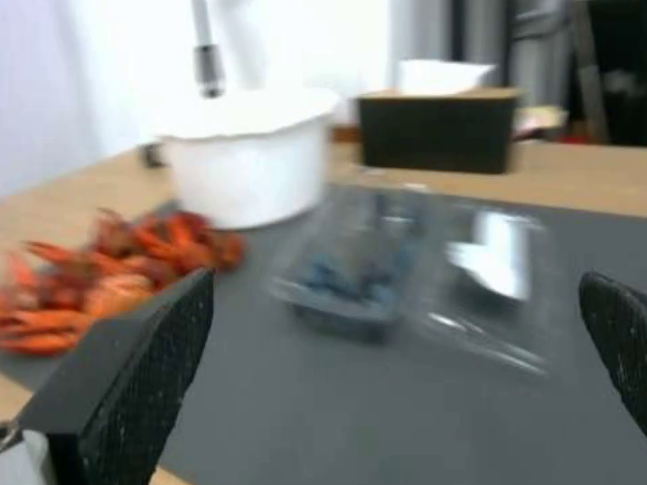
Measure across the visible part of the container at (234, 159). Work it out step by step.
True size ≈ 17.7 cm
Opposite edges: (171, 164), (326, 154)
Size in the image = √((326 - 171)² + (164 - 154)²) = 155 px
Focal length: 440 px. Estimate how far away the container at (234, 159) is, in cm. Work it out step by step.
Depth = focal length × true size / size in the image = 440 × 17.7 / 155 = 50.2 cm
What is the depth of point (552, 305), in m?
0.349
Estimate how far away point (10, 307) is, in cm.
36.6
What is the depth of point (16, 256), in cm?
42.3
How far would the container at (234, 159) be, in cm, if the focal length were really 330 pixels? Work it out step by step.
Depth = focal length × true size / size in the image = 330 × 17.7 / 155 = 37.7 cm
